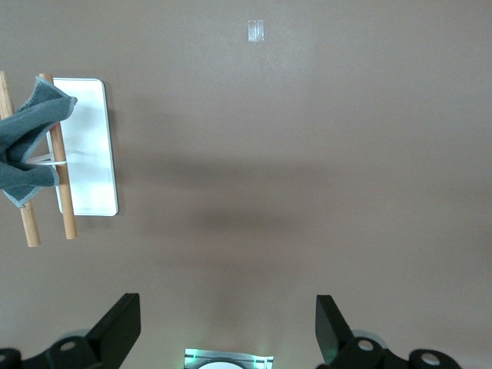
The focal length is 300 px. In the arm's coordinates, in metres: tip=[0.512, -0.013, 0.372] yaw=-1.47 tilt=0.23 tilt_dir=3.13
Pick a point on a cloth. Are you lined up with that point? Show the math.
Cloth: pixel (48, 107)
Where the gripper would land: (247, 156)
Gap right in the image ~ -0.243 m
Gap up in the image ~ 0.097 m
Image right, in the arm's axes = (cos(yaw), sin(yaw)) = (cos(-1.47), sin(-1.47)) = (0.101, -0.995)
Image up, in the arm's axes = (-sin(yaw), cos(yaw)) = (0.995, 0.101)
Move = gap right * image right + gap up * image up = -0.243 * (0.101, -0.995) + 0.097 * (0.995, 0.101) = (0.072, 0.252) m
Target = tip + move = (0.512, -0.013) + (0.072, 0.252) = (0.584, 0.239) m
Length of the move = sqrt(0.072**2 + 0.252**2) = 0.262 m
Lined up (within 0.02 m)? 0.262 >= 0.02, so no
